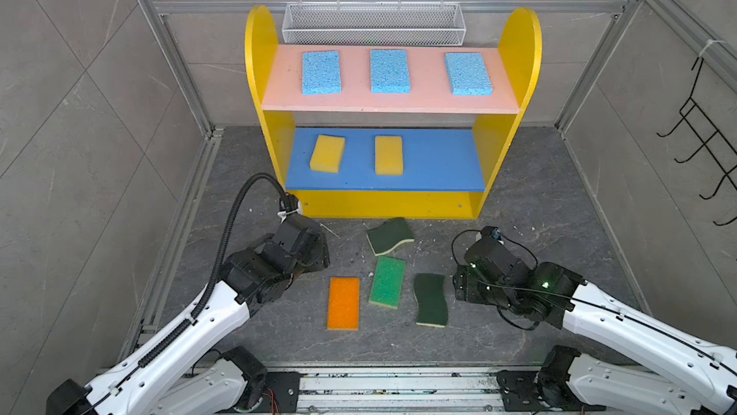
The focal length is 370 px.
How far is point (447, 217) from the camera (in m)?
1.003
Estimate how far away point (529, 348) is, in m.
0.812
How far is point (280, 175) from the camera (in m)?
0.862
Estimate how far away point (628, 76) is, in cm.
97.3
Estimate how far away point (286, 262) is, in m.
0.568
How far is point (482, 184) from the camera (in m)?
0.898
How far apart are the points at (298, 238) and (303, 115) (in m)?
0.739
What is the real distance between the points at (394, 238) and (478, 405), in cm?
39.0
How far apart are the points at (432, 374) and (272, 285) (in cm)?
46.3
